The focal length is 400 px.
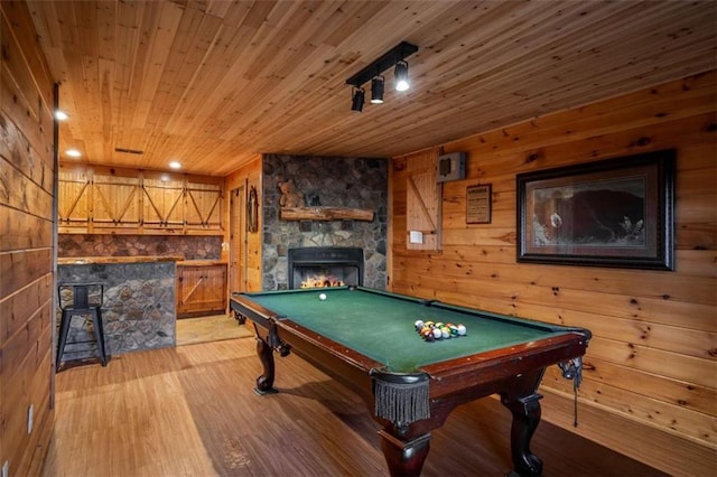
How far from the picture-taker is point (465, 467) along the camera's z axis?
2.38 meters

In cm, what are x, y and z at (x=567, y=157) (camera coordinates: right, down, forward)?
(176, -68, 333)

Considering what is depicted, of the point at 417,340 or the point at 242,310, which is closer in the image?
the point at 417,340

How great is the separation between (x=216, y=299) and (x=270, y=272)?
2.28m

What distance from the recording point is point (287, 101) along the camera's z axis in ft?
10.2

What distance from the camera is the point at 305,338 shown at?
2.16 m

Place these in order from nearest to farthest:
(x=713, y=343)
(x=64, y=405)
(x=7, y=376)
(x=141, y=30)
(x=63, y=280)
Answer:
1. (x=7, y=376)
2. (x=141, y=30)
3. (x=713, y=343)
4. (x=64, y=405)
5. (x=63, y=280)

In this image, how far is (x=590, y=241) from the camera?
312 cm

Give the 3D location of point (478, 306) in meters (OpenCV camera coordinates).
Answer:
(1.25, 0.70, 4.10)

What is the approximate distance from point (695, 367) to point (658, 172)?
1.30 meters

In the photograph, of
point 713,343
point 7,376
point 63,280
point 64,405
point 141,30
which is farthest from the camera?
point 63,280

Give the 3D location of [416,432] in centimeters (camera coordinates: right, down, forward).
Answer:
(25, 84, 170)

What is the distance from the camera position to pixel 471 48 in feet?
7.32

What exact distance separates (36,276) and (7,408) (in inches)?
33.4

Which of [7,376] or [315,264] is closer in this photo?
[7,376]

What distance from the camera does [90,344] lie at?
4.45 m

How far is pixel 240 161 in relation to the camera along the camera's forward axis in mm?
5656

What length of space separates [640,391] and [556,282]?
3.16 feet

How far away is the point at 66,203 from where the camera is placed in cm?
593

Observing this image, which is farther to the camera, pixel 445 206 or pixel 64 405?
pixel 445 206

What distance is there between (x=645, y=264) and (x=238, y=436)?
10.1 ft

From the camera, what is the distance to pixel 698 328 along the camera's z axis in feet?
8.38

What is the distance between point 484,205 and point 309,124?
192 centimetres
